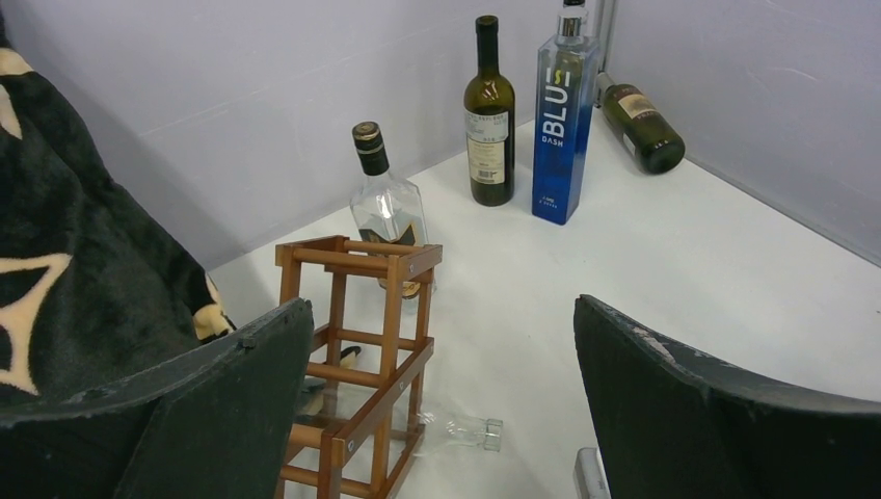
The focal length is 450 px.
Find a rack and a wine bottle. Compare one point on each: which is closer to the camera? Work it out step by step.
Rack: at (399, 264), depth ≈ 38.7 cm
Wine bottle: at (386, 200), depth ≈ 49.7 cm
Comparison: 38.7 < 49.7
Closer: rack
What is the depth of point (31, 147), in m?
0.397
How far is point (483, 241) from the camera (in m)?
0.709
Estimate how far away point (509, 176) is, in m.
0.723
